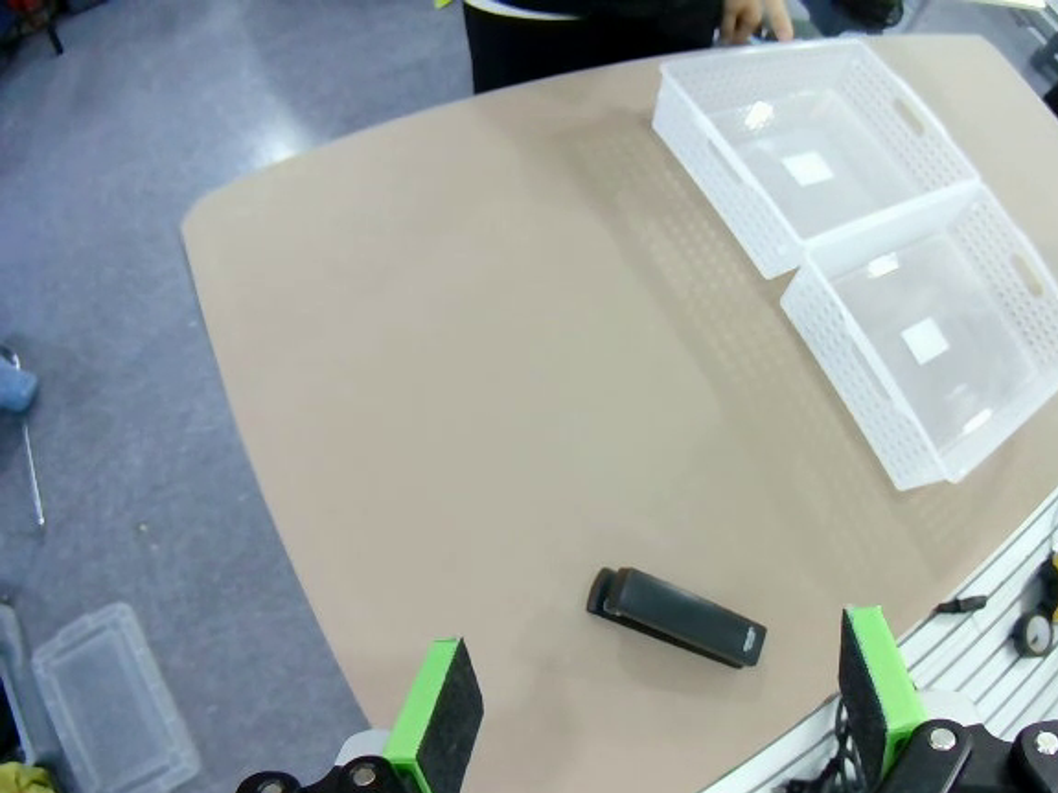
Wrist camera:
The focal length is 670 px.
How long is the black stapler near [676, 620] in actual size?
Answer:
About 12.2 cm
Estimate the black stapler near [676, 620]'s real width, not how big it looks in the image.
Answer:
About 3.6 cm
